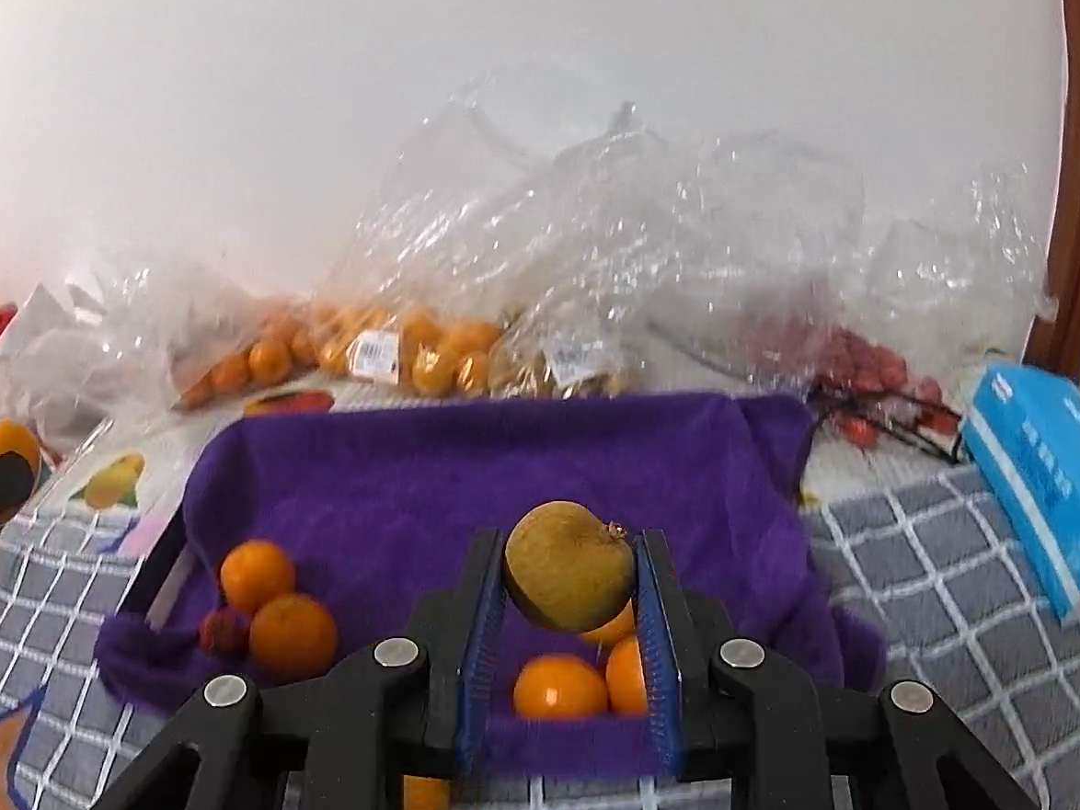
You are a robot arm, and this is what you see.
The towel @ (376, 504) sits 12 inches from the camera.
From the image, the width of the yellowish fruit @ (570, 565) is estimated at 1 inch.
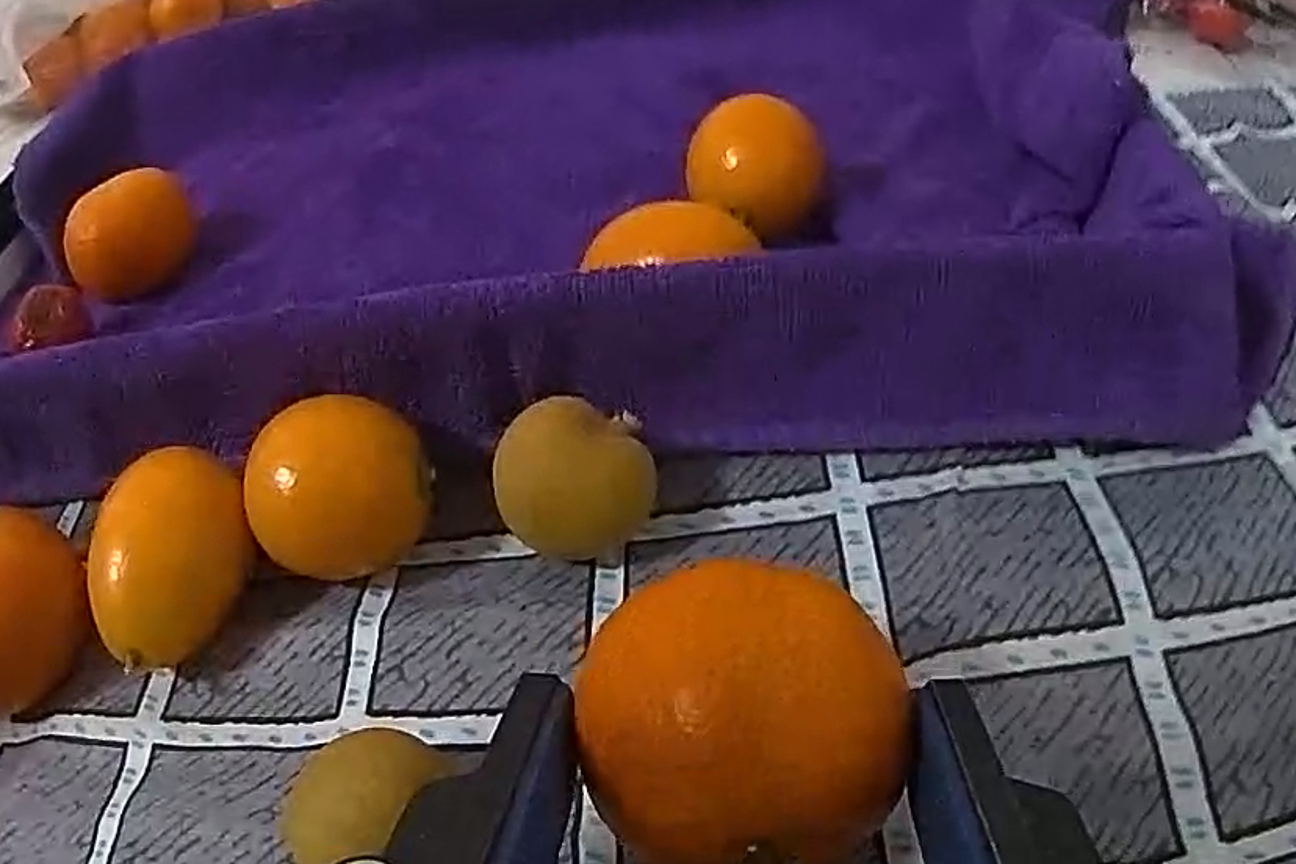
The red fruit @ (50, 315) sits 8 inches from the camera.
